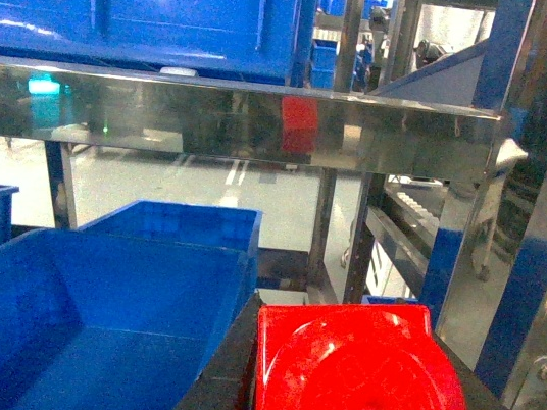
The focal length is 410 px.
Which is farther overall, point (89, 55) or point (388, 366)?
point (89, 55)

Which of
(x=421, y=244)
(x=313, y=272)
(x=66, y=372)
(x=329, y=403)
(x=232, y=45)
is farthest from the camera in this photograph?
(x=313, y=272)

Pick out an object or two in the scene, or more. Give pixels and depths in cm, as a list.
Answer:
- red block [355,379]: 6.1 cm

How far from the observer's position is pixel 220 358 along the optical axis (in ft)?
0.231

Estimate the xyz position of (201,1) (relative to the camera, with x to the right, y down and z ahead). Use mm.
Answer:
(-44, -125, 256)

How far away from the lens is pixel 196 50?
0.260 meters

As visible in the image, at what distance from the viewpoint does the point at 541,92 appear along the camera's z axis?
21.1 centimetres

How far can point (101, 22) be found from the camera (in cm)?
25.9

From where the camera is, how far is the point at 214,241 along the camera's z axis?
109.7 cm

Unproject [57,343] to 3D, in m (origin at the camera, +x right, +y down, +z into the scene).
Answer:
(-0.323, 0.208, 0.618)

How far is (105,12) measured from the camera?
10.21 inches

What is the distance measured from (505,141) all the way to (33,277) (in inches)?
24.89

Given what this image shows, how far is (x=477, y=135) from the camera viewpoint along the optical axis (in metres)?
0.219

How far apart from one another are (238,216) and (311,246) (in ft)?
0.694

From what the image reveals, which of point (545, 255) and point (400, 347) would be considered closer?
point (400, 347)

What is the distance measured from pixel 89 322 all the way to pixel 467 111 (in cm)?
64.1

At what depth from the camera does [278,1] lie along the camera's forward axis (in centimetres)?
25.4

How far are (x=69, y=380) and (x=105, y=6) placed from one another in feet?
1.614
